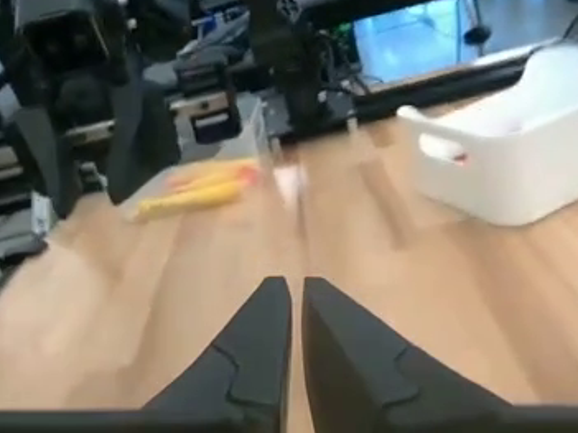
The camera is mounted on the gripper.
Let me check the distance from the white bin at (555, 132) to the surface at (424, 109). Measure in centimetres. 34.1cm.
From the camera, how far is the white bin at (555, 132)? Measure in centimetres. 39.4cm.
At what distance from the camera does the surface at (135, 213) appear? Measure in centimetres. 62.5cm.
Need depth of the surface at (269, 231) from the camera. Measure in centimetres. 52.1cm.
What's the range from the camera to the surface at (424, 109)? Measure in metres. 0.725m.
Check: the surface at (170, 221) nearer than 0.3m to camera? Nope.
